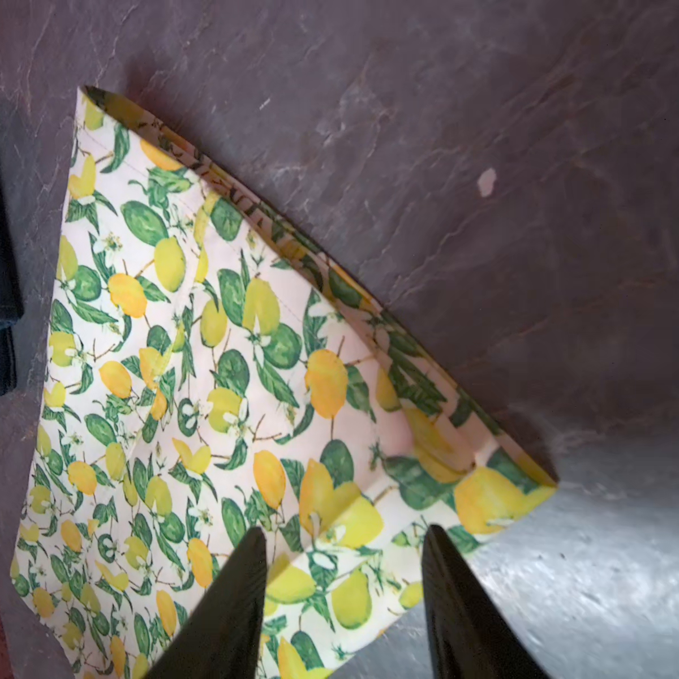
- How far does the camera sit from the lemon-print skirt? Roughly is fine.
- 0.17 meters
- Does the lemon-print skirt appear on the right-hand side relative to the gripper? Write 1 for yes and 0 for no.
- 0
